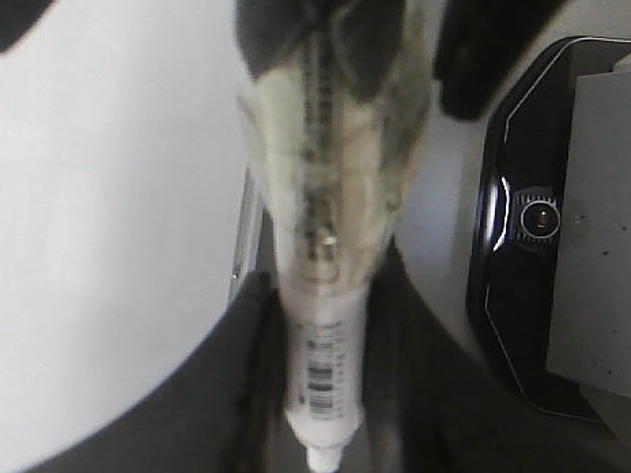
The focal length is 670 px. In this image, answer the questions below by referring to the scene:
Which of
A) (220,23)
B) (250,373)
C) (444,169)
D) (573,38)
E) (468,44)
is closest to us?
(468,44)

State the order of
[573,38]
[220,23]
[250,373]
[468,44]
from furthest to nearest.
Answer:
[573,38] > [220,23] > [250,373] > [468,44]

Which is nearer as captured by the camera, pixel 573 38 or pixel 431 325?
pixel 431 325

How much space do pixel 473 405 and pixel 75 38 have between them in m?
0.29

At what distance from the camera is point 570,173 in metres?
0.84

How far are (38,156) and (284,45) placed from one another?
0.26m

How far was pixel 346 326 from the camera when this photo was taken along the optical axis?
114 millimetres

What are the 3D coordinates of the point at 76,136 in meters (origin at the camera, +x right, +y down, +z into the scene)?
(-0.114, -0.048, 0.319)

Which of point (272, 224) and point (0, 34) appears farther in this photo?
point (272, 224)

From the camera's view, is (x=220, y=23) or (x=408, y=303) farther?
(x=220, y=23)

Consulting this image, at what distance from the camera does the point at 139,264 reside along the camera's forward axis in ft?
1.18

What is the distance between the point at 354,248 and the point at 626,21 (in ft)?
3.62

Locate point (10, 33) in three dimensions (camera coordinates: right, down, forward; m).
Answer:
(-0.038, -0.025, 0.083)

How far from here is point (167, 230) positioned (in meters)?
0.37

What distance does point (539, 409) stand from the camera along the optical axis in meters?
0.94

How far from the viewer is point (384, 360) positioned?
10.9 centimetres

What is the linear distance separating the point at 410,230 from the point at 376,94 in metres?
1.01

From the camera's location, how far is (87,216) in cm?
33.1

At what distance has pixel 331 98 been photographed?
8.3cm

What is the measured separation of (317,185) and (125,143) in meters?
0.27

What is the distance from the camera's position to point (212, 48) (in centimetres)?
37.1

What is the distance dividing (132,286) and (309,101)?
0.29 m

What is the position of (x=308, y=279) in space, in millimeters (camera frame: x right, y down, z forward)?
(-1, 7, 107)
